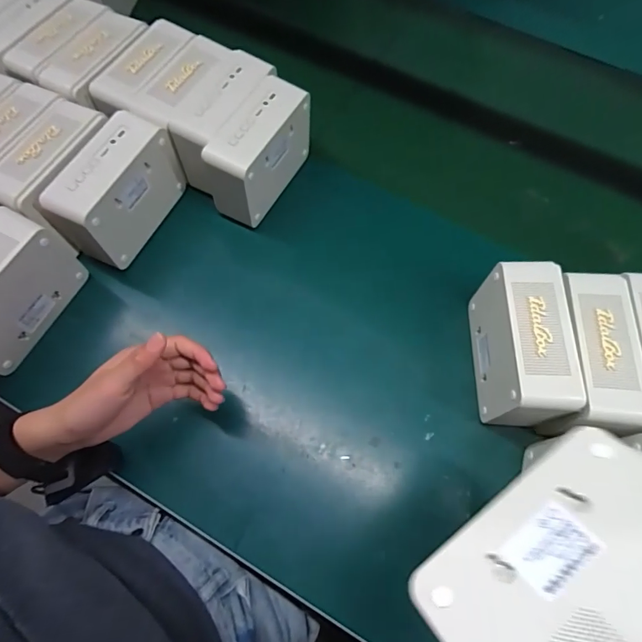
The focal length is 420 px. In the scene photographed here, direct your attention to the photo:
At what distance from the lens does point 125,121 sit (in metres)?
0.440

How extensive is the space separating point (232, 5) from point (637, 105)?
0.674 m

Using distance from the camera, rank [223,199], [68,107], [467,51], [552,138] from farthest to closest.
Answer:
[467,51] > [552,138] > [223,199] > [68,107]

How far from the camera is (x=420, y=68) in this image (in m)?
0.652

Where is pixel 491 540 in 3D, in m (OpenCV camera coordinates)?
(0.088, 0.113, 0.215)

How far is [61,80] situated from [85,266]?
202mm

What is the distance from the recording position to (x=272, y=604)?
0.454m

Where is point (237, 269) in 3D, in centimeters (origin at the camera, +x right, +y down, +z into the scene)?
(-10.1, -6.3, 50.6)

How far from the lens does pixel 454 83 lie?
0.670 meters

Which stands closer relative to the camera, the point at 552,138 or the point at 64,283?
the point at 64,283

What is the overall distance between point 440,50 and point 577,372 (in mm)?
553

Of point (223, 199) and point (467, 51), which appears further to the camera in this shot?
point (467, 51)

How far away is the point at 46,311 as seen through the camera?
44.1 cm

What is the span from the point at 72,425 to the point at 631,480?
36.0cm

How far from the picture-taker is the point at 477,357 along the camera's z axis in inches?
17.36

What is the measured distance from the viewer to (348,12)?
685mm

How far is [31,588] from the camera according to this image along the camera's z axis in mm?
236

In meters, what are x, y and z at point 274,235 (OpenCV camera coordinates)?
(-0.058, -0.106, 0.519)

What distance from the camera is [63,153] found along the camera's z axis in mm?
421

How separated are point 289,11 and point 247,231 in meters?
0.444

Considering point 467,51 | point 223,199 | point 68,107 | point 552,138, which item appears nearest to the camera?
point 68,107

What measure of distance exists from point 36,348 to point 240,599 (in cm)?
33.8
